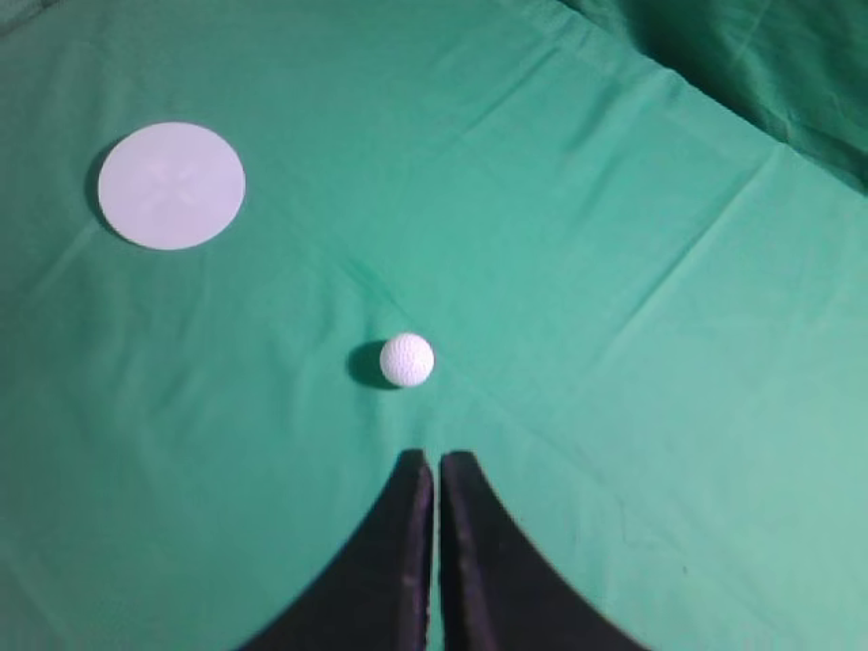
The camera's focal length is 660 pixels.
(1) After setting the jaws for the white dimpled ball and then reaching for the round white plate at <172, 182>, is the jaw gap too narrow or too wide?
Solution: Too narrow
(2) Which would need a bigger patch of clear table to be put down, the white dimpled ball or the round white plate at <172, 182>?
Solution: The round white plate
